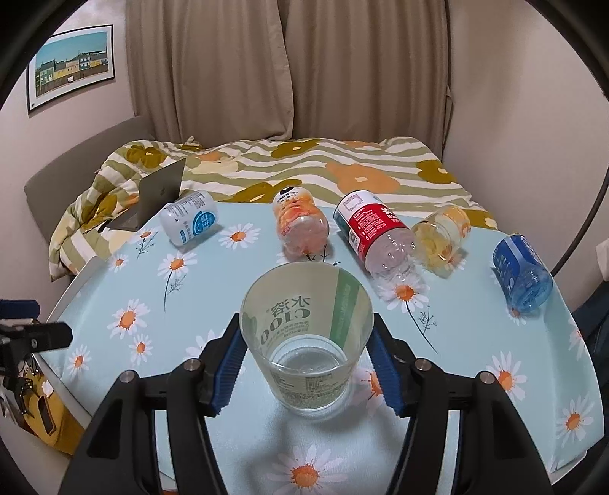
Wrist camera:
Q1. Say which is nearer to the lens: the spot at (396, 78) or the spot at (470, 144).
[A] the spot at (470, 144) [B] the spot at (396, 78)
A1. A

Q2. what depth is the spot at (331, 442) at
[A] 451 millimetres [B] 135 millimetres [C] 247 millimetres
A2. B

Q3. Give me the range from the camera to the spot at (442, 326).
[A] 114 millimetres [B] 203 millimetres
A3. B

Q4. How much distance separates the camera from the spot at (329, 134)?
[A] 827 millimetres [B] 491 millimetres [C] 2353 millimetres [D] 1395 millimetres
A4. D

